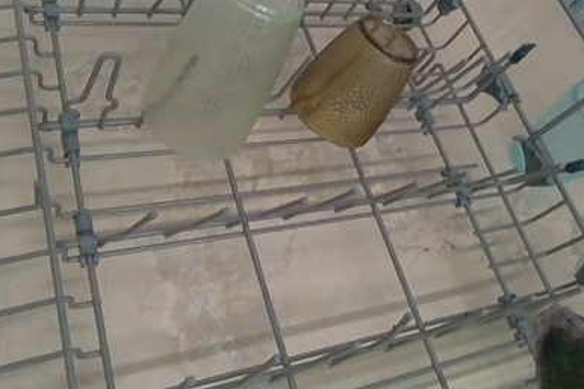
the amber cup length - 0.095 meters
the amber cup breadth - 0.062 meters
